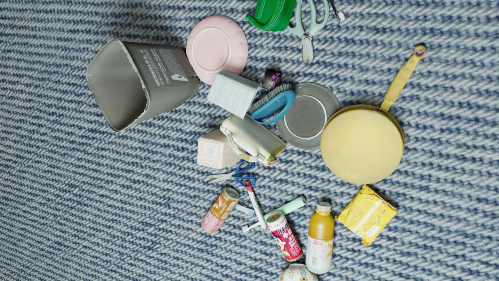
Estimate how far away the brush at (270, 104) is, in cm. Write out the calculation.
Edges: (254, 120), (294, 91)
Physical span parallel to the image plane ≈ 12.8 cm
Apparent span = sqrt((294 - 254)^2 + (120 - 91)^2) = 49 px
Focal length ≈ 360 px
Depth = focal length * physical span / apparent span = 360 * 12.8 / 49 = 94.0 cm
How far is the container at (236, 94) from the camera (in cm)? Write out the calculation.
Edges: (212, 83), (252, 102)
Physical span parallel to the image plane ≈ 11.6 cm
Apparent span = sqrt((252 - 212)^2 + (102 - 83)^2) = 44 px
Depth = focal length * physical span / apparent span = 360 * 11.6 / 44 = 94.9 cm
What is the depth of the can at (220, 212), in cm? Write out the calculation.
Edges: (235, 189), (205, 230)
Physical span parallel to the image plane ≈ 15.1 cm
Apparent span = sqrt((235 - 205)^2 + (230 - 189)^2) = 51 px
Depth = focal length * physical span / apparent span = 360 * 15.1 / 51 = 106.6 cm
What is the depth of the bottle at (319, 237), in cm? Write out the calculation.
Edges: (324, 201), (316, 273)
Physical span parallel to the image plane ≈ 19.3 cm
Apparent span = sqrt((324 - 316)^2 + (273 - 201)^2) = 72 px
Depth = focal length * physical span / apparent span = 360 * 19.3 / 72 = 96.5 cm
